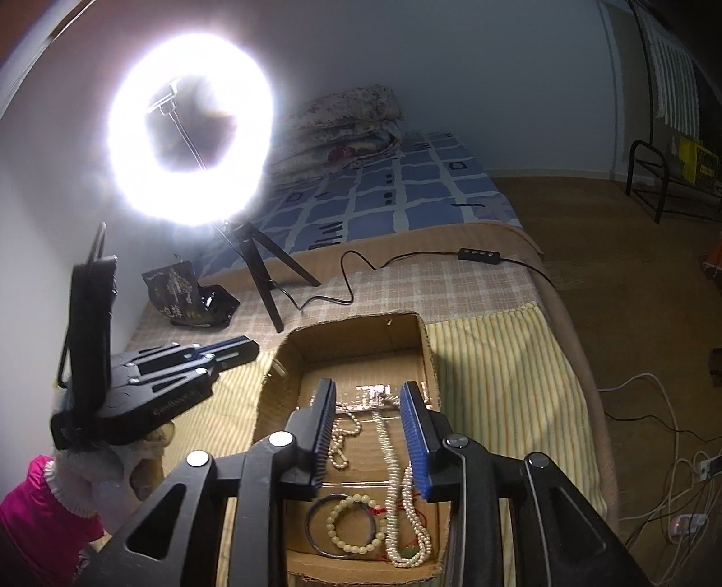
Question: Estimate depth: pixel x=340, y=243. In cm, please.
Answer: 57

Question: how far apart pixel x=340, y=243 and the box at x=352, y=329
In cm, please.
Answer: 30

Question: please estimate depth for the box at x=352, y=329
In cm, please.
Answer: 32

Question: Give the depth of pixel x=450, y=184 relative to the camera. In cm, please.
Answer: 70

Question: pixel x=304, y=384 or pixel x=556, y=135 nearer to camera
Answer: pixel x=304, y=384

